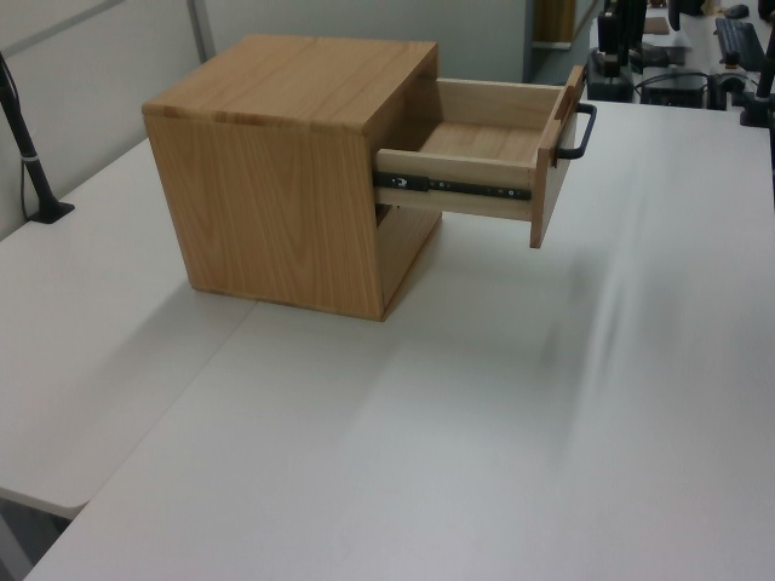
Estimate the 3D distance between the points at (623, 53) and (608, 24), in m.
0.114
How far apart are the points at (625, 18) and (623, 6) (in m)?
0.017
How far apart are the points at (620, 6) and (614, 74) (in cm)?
9.6
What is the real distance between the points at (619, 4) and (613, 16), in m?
0.027
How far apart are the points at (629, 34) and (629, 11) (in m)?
0.067
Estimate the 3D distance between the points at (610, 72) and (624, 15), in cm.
7.8
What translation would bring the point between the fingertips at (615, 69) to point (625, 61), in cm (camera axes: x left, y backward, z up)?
-1.8, -1.0, 1.6
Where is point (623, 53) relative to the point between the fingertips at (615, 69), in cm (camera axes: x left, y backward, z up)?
-1.3, -0.6, 2.5
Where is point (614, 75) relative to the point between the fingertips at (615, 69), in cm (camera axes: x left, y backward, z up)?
0.9, 2.4, -1.6
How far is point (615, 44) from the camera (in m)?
1.016
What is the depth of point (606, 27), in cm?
100.2
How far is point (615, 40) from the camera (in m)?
1.012
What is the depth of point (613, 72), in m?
1.061
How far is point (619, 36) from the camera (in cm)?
103.3
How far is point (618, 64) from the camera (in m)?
1.059
